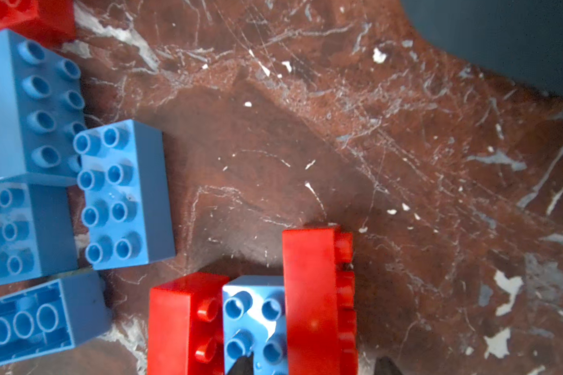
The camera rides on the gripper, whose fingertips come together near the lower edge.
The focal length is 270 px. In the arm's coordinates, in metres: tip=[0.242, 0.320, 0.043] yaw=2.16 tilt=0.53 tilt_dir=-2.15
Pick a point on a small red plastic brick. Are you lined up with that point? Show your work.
Small red plastic brick: pixel (312, 305)
Going straight down, the gripper lands at: (310, 360)
Offset right in the picture ≈ 0.001 m
Offset up in the picture ≈ 0.019 m
Picture right, in the arm's axes = (cos(yaw), sin(yaw)) = (cos(2.16), sin(2.16)) = (-0.556, 0.831)
Picture up, in the arm's axes = (-sin(yaw), cos(yaw)) = (-0.831, -0.556)
Move = offset right · picture right + offset up · picture up = 0.001 · (-0.556, 0.831) + 0.019 · (-0.831, -0.556) = (-0.016, -0.010) m
Goal = tip + move = (0.242, 0.320) + (-0.016, -0.010) = (0.226, 0.310) m
Length of the move = √((-0.016)² + (-0.010)²) = 0.019 m
Lined up (within 0.02 m)? 0.019 < 0.02, so yes
